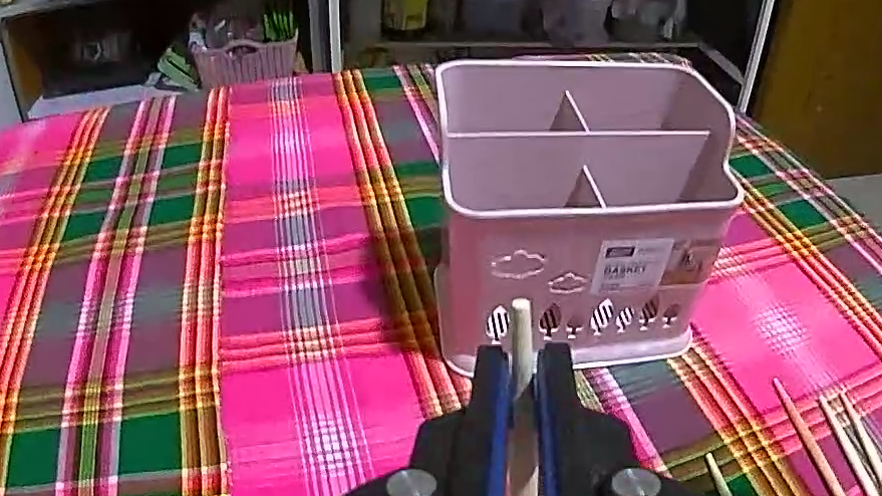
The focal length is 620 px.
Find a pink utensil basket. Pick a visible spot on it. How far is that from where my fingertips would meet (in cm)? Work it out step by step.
Where the fingertips would meet: at (517, 364), depth ≈ 13.1 cm
Pink utensil basket: at (591, 190), depth ≈ 30.5 cm
Ahead = object depth − fingertip depth = 30.5 − 13.1 = 17.4 cm
Right of the fingertips ≈ 3.6 cm
Down from the fingertips ≈ -4.1 cm
Distance = √(ahead² + right² + down²) = √(17.4² + 3.6² + (-4.1)²) = 18.2 cm
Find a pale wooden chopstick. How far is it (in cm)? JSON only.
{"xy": [809, 444], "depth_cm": 29.6}
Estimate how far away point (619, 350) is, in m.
0.34
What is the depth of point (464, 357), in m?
0.32
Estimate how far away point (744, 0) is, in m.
1.50
